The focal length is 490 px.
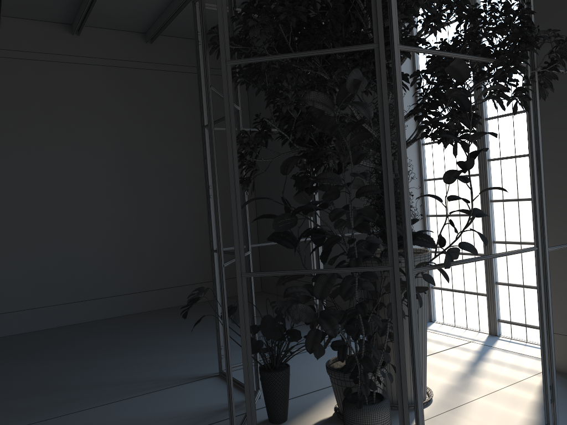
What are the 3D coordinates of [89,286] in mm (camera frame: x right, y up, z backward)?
(-2831, -1078, -7163)

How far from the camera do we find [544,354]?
3016 millimetres

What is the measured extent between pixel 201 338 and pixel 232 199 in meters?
3.68

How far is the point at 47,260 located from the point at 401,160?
19.7 feet

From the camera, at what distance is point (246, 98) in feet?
28.1

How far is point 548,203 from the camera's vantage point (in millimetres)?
3953

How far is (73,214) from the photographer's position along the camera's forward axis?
7.07 metres

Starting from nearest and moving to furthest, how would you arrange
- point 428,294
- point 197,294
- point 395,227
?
point 395,227 → point 197,294 → point 428,294

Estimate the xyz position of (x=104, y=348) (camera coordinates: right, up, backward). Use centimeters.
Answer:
(-205, -156, -563)

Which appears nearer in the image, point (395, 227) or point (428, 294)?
point (395, 227)

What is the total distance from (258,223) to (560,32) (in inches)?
223

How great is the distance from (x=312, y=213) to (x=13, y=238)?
491 cm

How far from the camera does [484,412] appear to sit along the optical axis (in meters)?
3.35

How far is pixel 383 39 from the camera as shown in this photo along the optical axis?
239 centimetres

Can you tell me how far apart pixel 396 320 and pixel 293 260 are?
5.28 metres

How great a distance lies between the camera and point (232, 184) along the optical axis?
99.5 inches

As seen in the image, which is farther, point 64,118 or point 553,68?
point 64,118

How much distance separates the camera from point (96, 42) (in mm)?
7288

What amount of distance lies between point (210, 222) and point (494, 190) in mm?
2883

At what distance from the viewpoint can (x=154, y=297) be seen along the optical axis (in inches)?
301

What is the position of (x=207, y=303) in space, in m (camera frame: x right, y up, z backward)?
(-1.22, -1.47, -7.90)

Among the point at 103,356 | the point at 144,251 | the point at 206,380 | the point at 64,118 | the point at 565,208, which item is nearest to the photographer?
the point at 565,208
